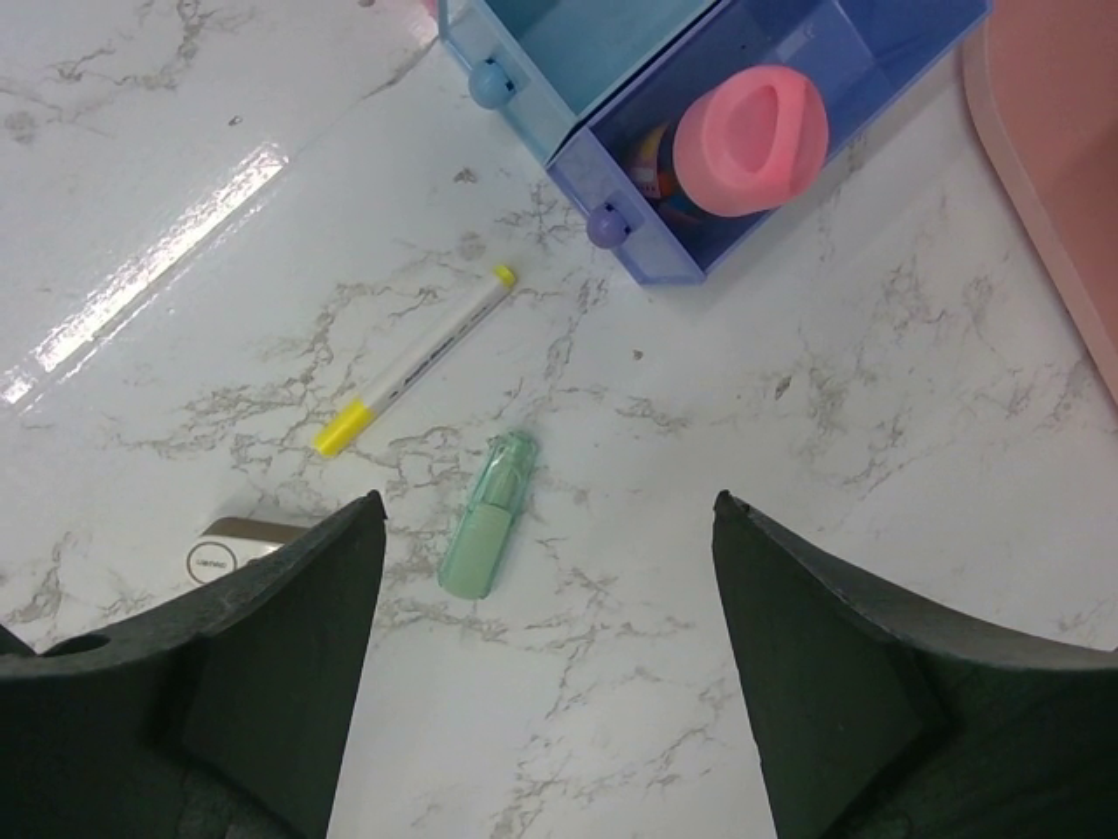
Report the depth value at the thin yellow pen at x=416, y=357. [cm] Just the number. 31.9
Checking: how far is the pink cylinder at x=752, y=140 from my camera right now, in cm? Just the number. 20.3
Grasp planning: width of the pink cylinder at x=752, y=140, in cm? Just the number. 5.0
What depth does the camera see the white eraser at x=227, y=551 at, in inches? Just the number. 11.8
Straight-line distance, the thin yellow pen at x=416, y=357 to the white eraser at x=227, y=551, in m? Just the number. 0.119
